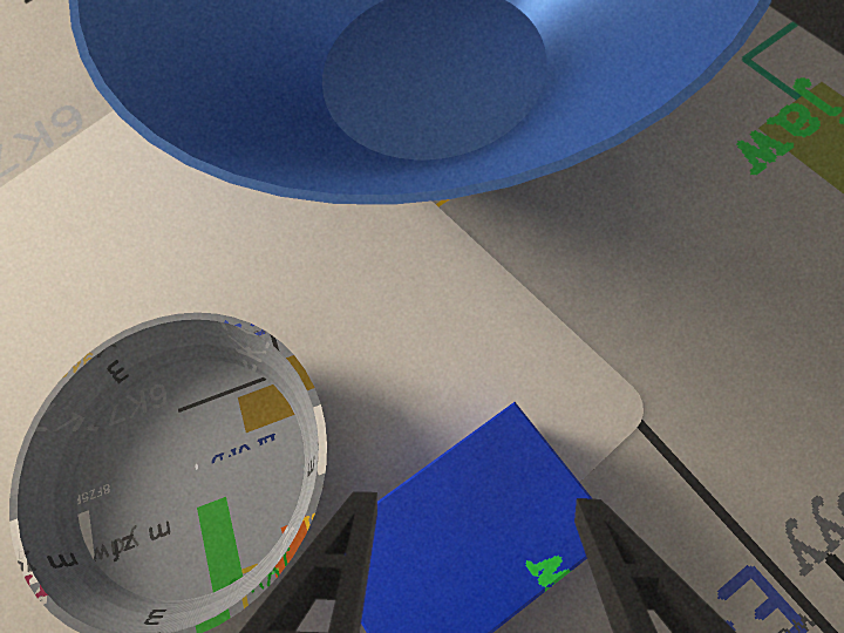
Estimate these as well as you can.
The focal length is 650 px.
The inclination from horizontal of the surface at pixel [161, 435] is 0°.
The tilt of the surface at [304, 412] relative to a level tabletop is 61°.
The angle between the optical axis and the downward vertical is 25°.
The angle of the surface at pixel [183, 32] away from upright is 42°.
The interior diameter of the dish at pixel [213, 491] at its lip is 9.5 cm.
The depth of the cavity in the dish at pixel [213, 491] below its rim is 1.6 cm.
